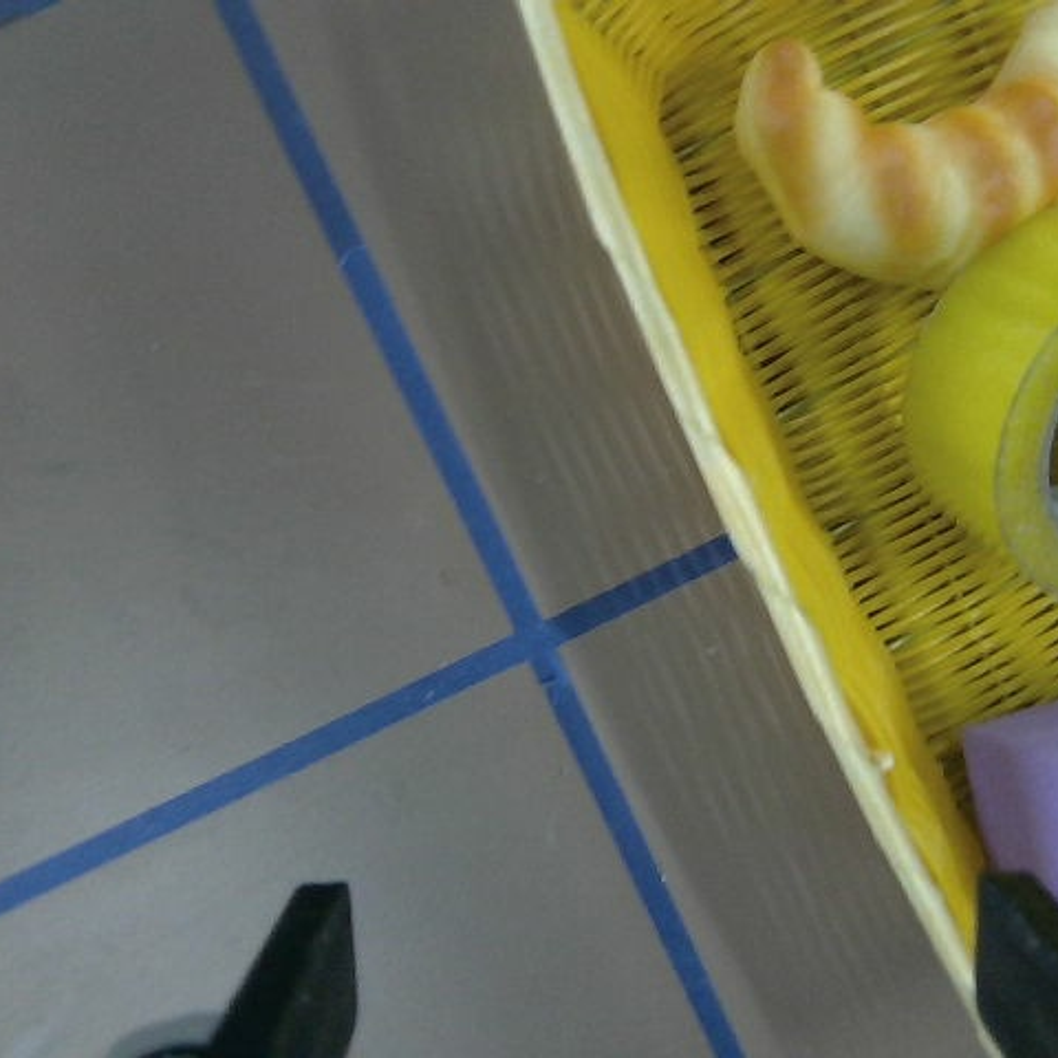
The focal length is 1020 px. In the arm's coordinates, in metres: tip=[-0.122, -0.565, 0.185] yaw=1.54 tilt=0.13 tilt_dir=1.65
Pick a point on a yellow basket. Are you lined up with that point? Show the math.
Yellow basket: at (913, 629)
Going straight down, the gripper lands at: (553, 658)
Error right in the picture ≈ 0.121 m
Error up in the picture ≈ 0.005 m
Picture right, in the arm's axes = (cos(yaw), sin(yaw)) = (cos(1.54), sin(1.54)) = (0.031, 1.000)
Picture up, in the arm's axes = (-sin(yaw), cos(yaw)) = (-1.000, 0.031)
Move = error right * picture right + error up * picture up = 0.121 * (0.031, 1.000) + 0.005 * (-1.000, 0.031) = (-0.001, 0.121) m
New position = tip + move = (-0.122, -0.565) + (-0.001, 0.121) = (-0.123, -0.444) m
Length of the move = sqrt((-0.001)^2 + 0.121^2) = 0.121 m
Lined up (within 0.02 m)? 0.121 >= 0.02, so no
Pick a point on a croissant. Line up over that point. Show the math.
Croissant: at (898, 203)
Going straight down, the gripper lands at: (553, 658)
Error right in the picture ≈ 0.097 m
Error up in the picture ≈ 0.136 m
Picture right, in the arm's axes = (cos(yaw), sin(yaw)) = (cos(1.54), sin(1.54)) = (0.031, 1.000)
Picture up, in the arm's axes = (-sin(yaw), cos(yaw)) = (-1.000, 0.031)
Move = error right * picture right + error up * picture up = 0.097 * (0.031, 1.000) + 0.136 * (-1.000, 0.031) = (-0.133, 0.101) m
New position = tip + move = (-0.122, -0.565) + (-0.133, 0.101) = (-0.255, -0.464) m
Length of the move = sqrt((-0.133)^2 + 0.101^2) = 0.167 m
Lined up already (within 0.02 m)? 0.167 >= 0.02, so no
